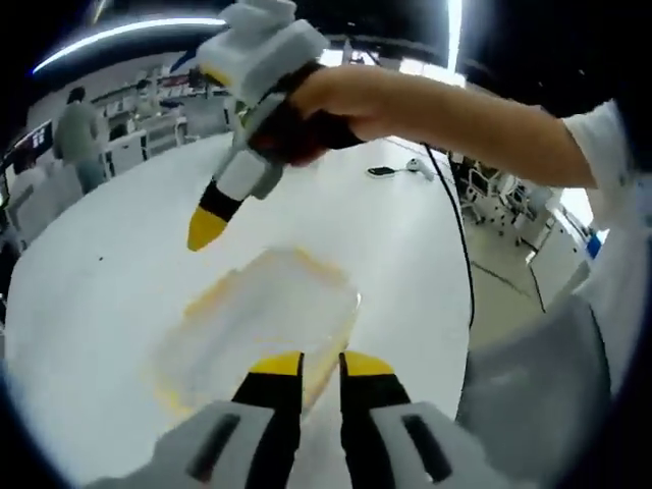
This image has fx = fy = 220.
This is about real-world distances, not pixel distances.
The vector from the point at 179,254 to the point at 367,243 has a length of 31.2cm.
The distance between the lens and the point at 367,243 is 36.0cm.
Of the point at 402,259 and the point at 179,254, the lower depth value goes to the point at 179,254.
